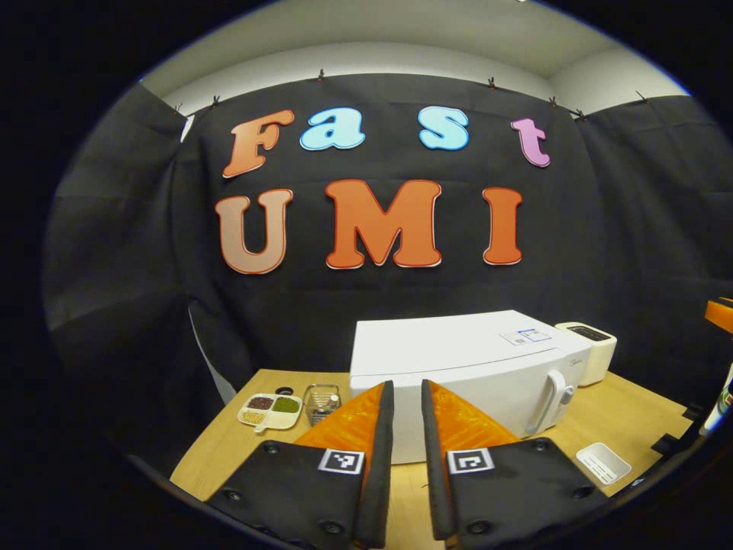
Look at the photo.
Estimate the distance between the camera and the white microwave at (463, 367).
A. 42.3 cm
B. 30.0 cm
-> B
Distance, the white microwave at (463, 367) to the surface at (341, 121)?
A. 176.4 cm
B. 47.5 cm
C. 91.5 cm
-> C
How far is the surface at (360, 329) from where the picture was taken?
A. 50.5 cm
B. 101.2 cm
C. 35.7 cm
D. 71.5 cm
-> A
Next: the surface at (539, 409) or the surface at (342, 269), which is closer to the camera?
A. the surface at (342, 269)
B. the surface at (539, 409)
-> B
Would the surface at (442, 231) be more than 40 cm from the camera in this shot?
A. No
B. Yes
-> B
Quick one: depth of the surface at (539, 223)?
A. 34.2 cm
B. 72.3 cm
-> B
